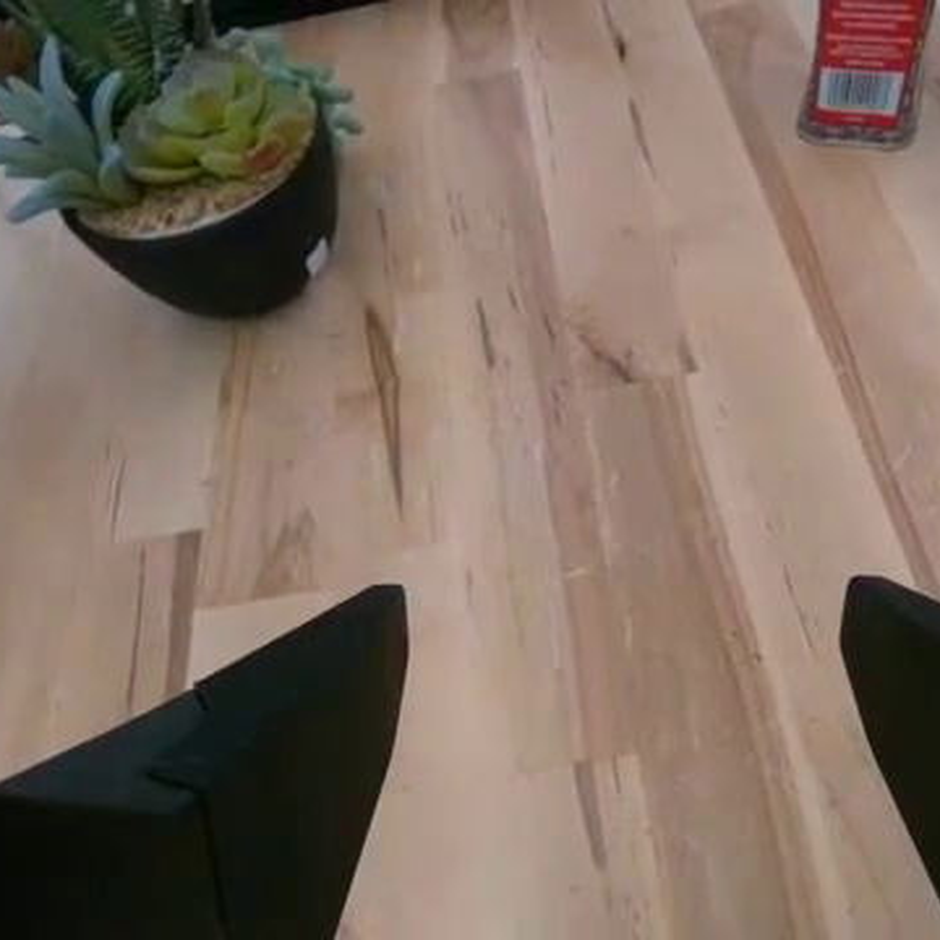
Does the potted plant come before or after the image centre in a right-to-left scan? Answer: after
In the camera image, which side of the potted plant, right or left, is the one farther from the gripper? Answer: left
